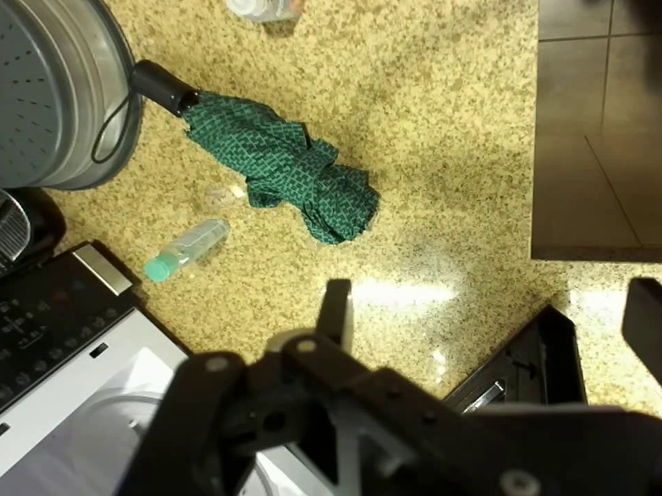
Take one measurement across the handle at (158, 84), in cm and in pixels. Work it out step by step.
Physical size ≈ 6.6 cm
Opposite edges: (133, 69), (192, 105)
Size in the image = sqrt((192 - 133)^2 + (105 - 69)^2) = 69 px
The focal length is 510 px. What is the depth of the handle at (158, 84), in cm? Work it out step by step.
Distance from the camera = focal length * physical size / size in the image = 510 * 6.6 / 69 = 48.8 cm
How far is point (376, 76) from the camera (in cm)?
48.8
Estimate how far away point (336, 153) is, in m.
0.527
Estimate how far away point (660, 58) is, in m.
1.193
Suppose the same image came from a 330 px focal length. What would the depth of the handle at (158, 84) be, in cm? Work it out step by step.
Distance from the camera = focal length * physical size / size in the image = 330 * 6.6 / 69 = 31.6 cm
